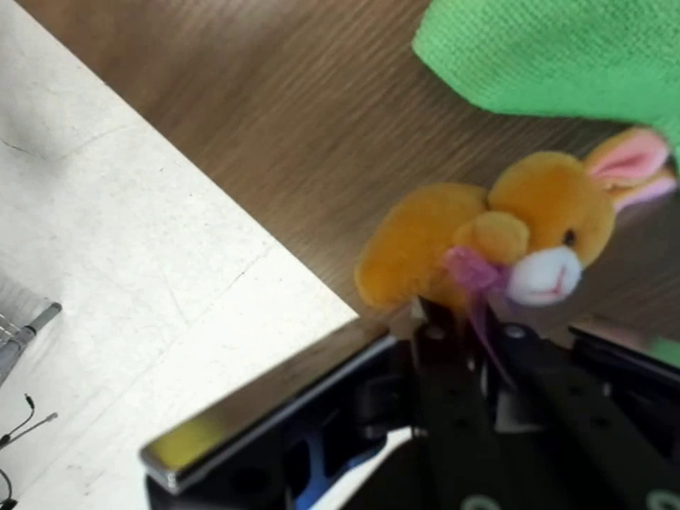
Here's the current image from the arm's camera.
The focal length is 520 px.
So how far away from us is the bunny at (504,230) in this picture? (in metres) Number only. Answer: 0.140
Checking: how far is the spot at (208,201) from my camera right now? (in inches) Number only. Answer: 40.1
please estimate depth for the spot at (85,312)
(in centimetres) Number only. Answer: 123.3
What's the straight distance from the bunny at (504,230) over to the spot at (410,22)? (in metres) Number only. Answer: 0.079
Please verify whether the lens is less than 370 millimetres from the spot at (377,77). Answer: Yes.
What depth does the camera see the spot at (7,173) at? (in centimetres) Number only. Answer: 108.4
